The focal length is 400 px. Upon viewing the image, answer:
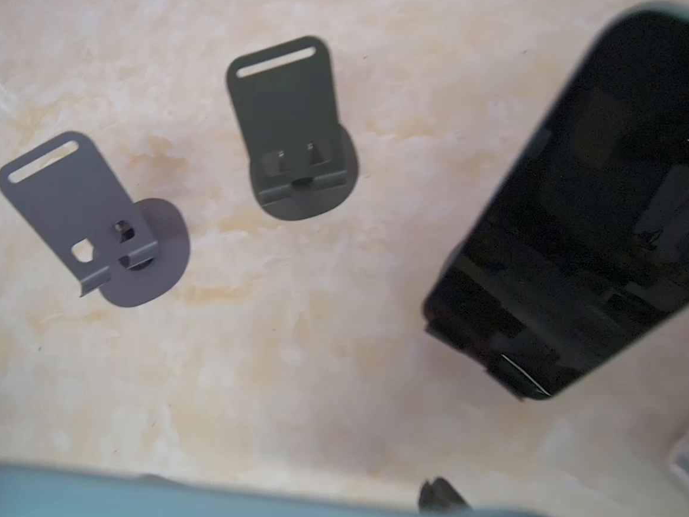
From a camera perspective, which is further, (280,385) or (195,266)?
(195,266)

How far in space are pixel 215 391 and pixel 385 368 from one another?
0.366 ft

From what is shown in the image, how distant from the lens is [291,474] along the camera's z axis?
235 millimetres

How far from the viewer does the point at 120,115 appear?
0.338 metres

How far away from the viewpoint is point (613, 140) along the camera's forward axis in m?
0.146

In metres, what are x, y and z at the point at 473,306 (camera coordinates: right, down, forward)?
(0.060, 0.022, 0.206)

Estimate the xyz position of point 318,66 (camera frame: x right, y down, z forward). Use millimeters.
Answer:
(-16, -94, 215)

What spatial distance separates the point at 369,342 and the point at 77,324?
22.0 centimetres

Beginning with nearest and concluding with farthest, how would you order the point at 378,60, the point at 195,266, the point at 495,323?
the point at 495,323, the point at 195,266, the point at 378,60

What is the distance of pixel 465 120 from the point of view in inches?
12.31

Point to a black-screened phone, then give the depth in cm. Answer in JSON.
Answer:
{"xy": [637, 185], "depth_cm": 14.9}

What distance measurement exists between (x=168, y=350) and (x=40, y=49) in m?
0.351

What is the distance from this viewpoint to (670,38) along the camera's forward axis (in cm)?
13.0

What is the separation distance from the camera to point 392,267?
0.277 m

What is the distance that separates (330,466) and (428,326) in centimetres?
9.8

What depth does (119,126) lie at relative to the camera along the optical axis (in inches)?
13.13

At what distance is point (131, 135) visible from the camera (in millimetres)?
329

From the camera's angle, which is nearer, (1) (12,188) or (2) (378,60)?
(1) (12,188)
